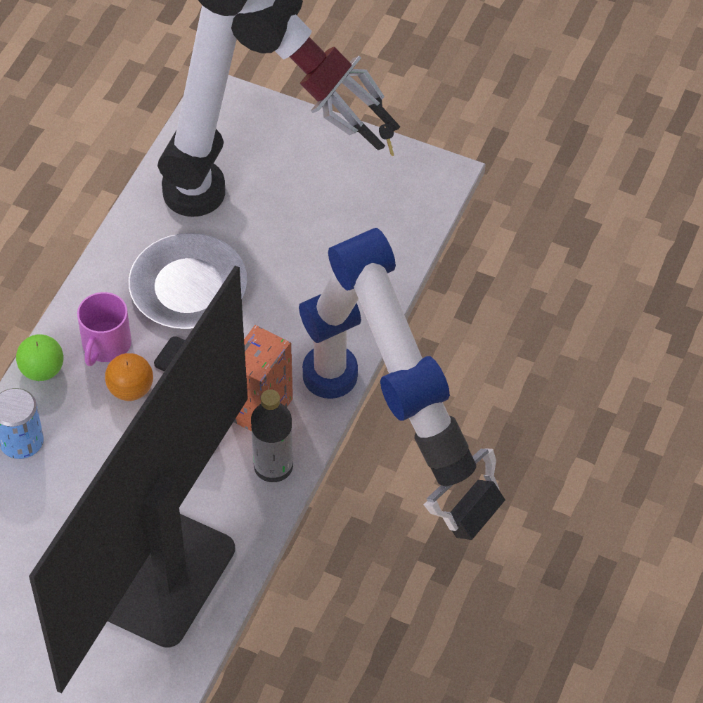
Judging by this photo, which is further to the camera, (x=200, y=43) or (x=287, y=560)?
(x=287, y=560)

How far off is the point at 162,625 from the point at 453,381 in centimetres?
146.2

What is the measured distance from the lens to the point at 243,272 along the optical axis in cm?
383.2

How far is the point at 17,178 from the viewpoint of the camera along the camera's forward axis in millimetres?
5083

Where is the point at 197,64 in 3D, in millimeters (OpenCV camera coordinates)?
(-253, -471, 3601)

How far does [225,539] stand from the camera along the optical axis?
354.3cm

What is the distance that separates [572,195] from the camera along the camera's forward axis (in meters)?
5.063

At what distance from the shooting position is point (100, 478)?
10.033ft

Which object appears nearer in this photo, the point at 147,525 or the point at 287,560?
the point at 147,525

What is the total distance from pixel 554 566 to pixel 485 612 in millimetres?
181

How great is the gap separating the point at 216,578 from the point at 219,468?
0.689 ft

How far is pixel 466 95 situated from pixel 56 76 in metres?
0.982

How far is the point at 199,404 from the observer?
10.956 ft

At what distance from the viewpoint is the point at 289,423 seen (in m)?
3.505

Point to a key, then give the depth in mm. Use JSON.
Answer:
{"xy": [387, 135], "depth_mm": 3603}

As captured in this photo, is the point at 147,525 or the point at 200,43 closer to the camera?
the point at 147,525

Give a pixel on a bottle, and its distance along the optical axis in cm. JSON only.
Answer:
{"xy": [272, 439], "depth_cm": 350.3}

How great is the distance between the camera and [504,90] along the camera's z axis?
5.241 m

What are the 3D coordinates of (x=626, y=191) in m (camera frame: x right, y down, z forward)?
(0.634, -0.370, 5.070)
